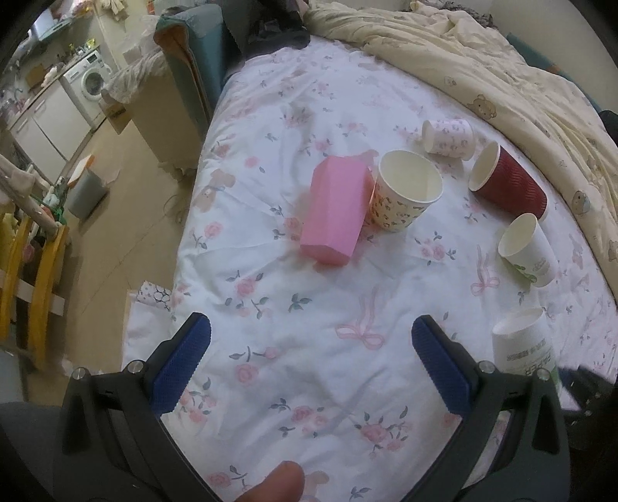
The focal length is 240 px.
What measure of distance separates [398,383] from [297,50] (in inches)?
29.14

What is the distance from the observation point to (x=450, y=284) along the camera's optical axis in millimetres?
227

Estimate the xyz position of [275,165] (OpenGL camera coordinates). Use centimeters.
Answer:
(-4.4, 10.5, -28.9)

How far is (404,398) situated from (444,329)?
82mm

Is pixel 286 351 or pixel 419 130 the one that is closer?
pixel 286 351

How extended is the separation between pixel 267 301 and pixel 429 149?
1.009ft

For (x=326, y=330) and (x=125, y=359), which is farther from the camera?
(x=125, y=359)

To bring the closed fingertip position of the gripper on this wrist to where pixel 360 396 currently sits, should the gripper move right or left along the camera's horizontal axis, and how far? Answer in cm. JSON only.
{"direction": "right", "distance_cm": 4.5}

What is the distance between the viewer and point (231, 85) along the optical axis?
37.3cm

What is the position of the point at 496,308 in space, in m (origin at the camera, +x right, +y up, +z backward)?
(0.217, -0.071, -0.209)

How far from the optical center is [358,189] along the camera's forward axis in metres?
0.217

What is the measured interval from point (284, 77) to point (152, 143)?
0.611m

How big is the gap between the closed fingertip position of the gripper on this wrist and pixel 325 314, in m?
0.089

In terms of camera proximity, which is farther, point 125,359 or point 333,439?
point 125,359

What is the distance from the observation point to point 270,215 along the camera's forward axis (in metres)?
0.261

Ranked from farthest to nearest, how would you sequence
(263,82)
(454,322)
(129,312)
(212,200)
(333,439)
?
(129,312) → (263,82) → (212,200) → (454,322) → (333,439)

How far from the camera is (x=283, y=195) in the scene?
0.275m

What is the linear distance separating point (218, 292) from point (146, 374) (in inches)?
6.32

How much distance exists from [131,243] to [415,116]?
43.41 inches

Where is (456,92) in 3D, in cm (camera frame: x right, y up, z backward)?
(32.0, 34.0, -36.4)

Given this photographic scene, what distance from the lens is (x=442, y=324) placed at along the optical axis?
0.210 meters

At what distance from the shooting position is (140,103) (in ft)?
1.591

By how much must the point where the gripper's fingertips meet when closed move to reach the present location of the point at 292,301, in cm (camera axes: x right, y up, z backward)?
(-1.7, -1.6, -8.9)

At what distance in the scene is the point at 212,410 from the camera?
0.156m

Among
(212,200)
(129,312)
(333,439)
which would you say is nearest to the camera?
(333,439)

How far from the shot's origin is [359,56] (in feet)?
1.562

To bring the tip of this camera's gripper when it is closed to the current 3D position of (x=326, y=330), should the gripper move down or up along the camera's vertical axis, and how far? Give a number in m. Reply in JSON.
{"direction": "down", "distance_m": 0.041}
